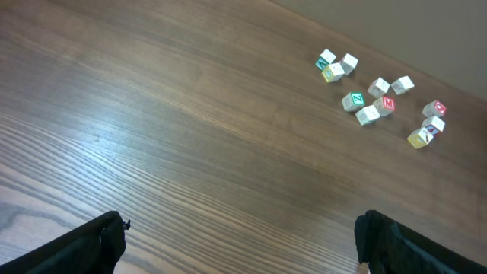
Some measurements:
> Which vertical rule-of-thirds line is the ball-marked cube seen at column 420, row 138 farther from: left or right?
left
> Looking from the bottom of the picture upward, is the red-faced cube seen at column 384, row 103 seen later than the football-marked cube seen at column 327, row 56?
no
> Would a leftward swipe starting at the baseball-marked cube seen at column 435, row 109, as seen by the camera, head toward the football-marked cube seen at column 327, row 56?
yes
> In which direction, rightward or leftward from the camera, would a sideways sweep of the ball-marked cube seen at column 420, row 138 bring it into contact with the football-marked cube seen at column 327, row 56?
leftward
